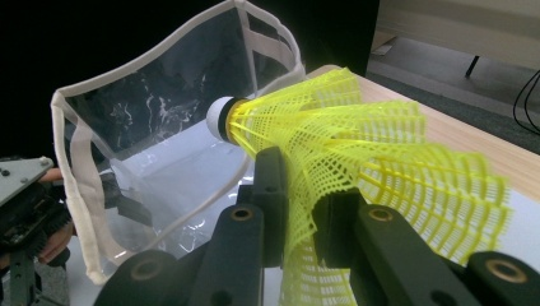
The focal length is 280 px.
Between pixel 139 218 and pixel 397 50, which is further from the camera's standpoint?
pixel 397 50

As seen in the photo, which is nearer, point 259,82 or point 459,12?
point 259,82

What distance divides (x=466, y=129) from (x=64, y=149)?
53.3 cm

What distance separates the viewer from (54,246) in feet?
0.847

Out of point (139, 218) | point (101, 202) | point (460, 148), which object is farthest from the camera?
point (460, 148)

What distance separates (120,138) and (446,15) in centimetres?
153.0

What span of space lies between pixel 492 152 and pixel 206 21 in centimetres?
43.6

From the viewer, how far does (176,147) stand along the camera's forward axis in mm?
481

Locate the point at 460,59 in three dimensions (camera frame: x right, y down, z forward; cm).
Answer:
(117.4, -57.7, 168.0)

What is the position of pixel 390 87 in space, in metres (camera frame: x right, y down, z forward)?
(0.714, -0.388, 1.618)

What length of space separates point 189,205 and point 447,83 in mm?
1681

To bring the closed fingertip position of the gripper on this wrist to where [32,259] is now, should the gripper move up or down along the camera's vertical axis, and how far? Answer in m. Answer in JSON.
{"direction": "down", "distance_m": 0.082}

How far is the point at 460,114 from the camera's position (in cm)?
137.4

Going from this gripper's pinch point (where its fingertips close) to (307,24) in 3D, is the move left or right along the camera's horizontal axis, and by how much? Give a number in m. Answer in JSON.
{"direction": "right", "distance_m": 0.140}

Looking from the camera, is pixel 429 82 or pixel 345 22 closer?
pixel 345 22

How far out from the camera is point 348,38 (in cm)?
120.9

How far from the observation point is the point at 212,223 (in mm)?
362

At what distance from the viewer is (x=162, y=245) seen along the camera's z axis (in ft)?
1.128

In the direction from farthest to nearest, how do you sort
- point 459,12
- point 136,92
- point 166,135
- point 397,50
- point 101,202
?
point 397,50
point 459,12
point 166,135
point 136,92
point 101,202

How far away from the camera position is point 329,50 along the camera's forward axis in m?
1.193

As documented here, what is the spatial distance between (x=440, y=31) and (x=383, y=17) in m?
0.307

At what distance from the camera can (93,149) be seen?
0.324 meters

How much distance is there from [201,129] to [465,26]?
1401 mm

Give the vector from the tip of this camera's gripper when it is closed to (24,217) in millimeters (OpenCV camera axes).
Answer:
(-218, 46, 122)

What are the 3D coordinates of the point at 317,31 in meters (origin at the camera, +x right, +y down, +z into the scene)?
(0.195, -0.489, 1.102)

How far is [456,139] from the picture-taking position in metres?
0.422

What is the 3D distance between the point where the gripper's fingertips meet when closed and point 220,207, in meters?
0.281
